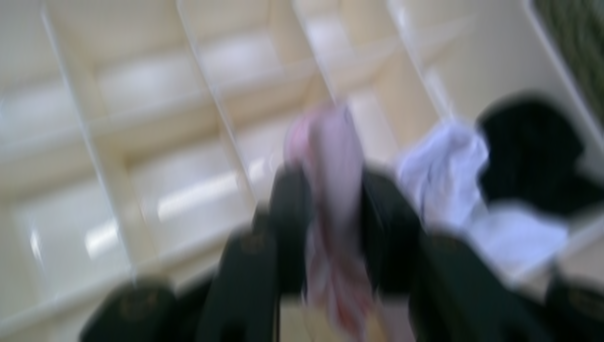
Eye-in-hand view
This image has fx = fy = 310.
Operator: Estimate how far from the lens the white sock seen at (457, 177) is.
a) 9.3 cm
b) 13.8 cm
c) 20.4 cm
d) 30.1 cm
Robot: b
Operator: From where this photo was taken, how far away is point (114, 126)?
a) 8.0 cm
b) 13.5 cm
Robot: b
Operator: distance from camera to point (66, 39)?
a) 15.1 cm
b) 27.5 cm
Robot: a
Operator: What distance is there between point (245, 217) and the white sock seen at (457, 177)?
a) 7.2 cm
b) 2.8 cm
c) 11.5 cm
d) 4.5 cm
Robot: c
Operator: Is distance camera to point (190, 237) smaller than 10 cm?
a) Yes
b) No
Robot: b
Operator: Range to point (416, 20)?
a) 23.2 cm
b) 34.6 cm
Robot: a
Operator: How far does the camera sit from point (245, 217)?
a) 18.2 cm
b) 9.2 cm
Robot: a
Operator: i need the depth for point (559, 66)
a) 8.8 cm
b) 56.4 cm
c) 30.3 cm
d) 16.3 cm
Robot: d
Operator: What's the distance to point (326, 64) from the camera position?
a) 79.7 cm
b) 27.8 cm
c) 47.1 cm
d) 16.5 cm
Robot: d
